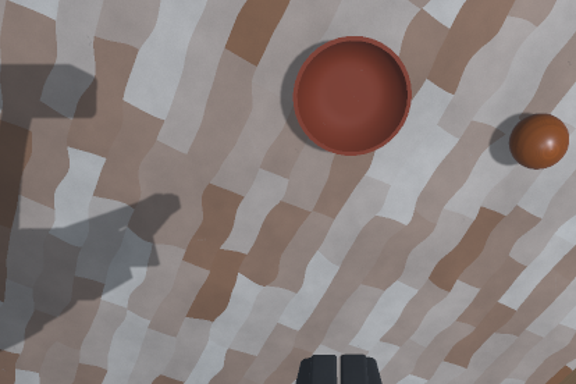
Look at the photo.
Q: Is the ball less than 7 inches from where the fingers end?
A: nope
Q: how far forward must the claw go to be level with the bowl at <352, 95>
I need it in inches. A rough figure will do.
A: approximately 10 inches
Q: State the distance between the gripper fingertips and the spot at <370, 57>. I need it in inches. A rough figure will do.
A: approximately 10 inches
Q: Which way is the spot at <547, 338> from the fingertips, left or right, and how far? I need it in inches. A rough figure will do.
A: right: 9 inches
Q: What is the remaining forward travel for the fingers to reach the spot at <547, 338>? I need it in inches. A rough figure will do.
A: approximately 11 inches
